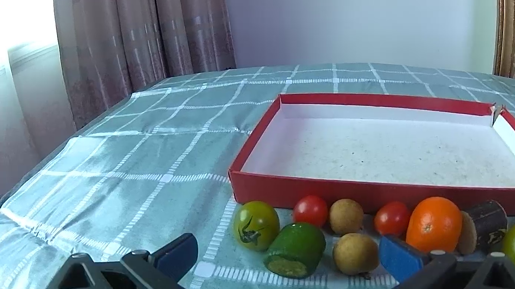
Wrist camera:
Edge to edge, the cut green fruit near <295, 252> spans 0.031 m.
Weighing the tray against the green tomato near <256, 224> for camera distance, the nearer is the green tomato.
